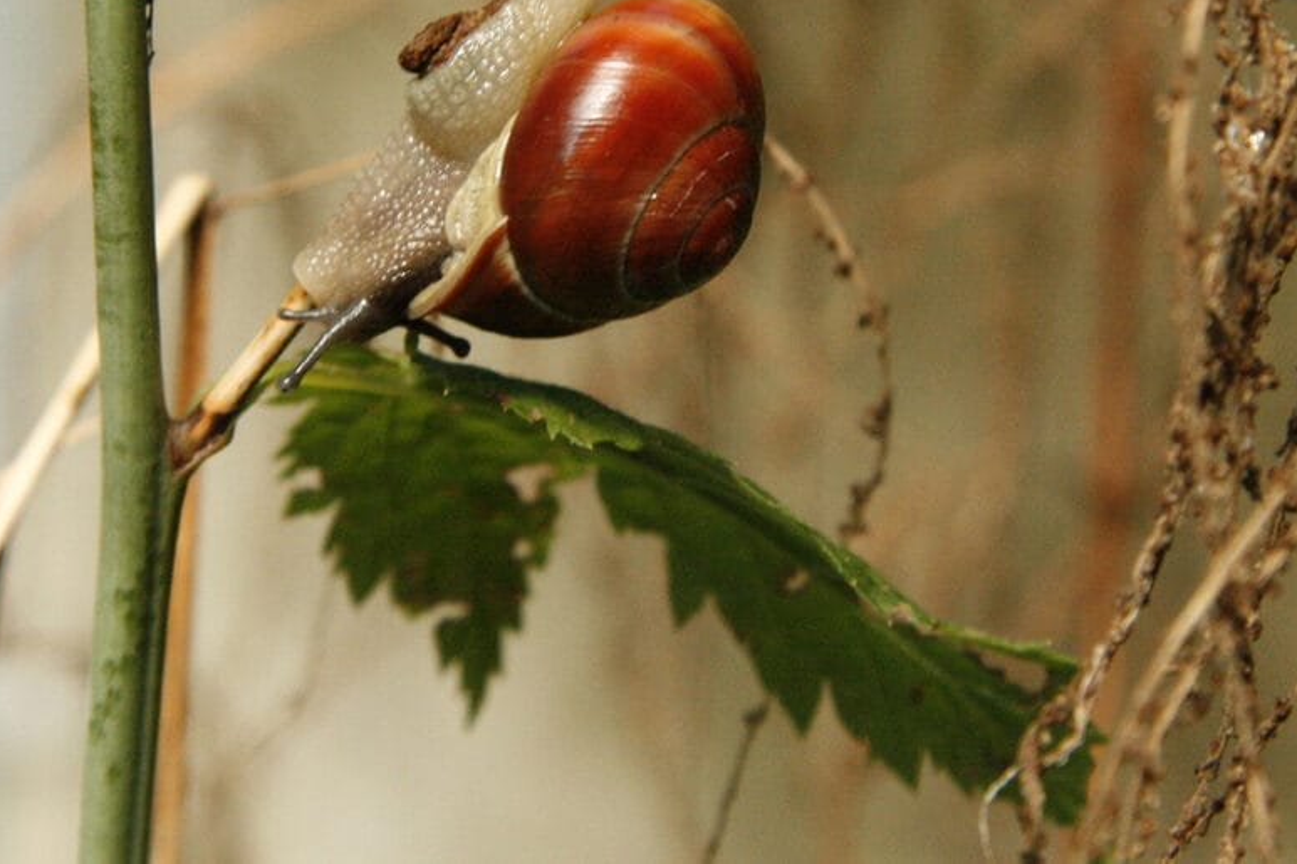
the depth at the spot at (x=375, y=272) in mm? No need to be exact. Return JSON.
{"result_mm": 139}
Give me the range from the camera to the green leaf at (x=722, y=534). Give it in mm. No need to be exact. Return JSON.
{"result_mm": 135}
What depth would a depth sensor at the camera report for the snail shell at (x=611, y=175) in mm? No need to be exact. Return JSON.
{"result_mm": 125}
